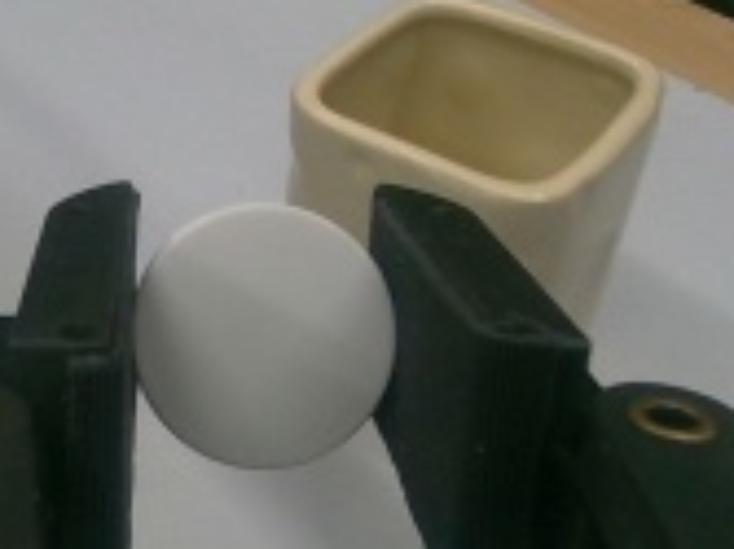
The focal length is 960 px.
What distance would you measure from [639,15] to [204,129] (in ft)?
0.868

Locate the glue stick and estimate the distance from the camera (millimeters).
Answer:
[265, 331], 88 millimeters

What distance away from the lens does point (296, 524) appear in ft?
0.941

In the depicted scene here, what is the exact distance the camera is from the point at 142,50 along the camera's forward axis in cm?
46.8

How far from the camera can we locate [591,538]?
0.076 m

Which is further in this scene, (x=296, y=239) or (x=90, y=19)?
(x=90, y=19)

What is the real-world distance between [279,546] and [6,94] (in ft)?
0.866

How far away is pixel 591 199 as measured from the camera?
0.818 feet

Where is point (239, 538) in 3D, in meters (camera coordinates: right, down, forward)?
(-0.038, 0.076, 0.282)

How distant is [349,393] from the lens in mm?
91

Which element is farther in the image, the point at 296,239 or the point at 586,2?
the point at 586,2

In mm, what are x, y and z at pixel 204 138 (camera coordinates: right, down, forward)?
(-72, -60, 418)

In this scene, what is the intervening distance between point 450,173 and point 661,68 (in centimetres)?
31.8

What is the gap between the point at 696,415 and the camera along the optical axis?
0.076 m

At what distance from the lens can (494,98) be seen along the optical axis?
310 millimetres

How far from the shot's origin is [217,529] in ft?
0.926

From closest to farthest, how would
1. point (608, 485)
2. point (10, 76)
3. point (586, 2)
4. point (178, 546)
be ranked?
point (608, 485) < point (178, 546) < point (10, 76) < point (586, 2)
